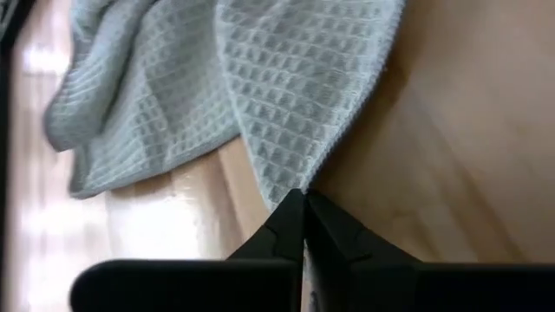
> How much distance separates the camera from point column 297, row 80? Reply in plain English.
I'd estimate 123 mm.
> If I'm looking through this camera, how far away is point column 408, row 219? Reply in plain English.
That's 102 mm.
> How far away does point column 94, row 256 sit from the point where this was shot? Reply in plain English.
Close to 232 mm.
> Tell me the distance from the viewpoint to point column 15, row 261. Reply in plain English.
Depth: 344 mm.
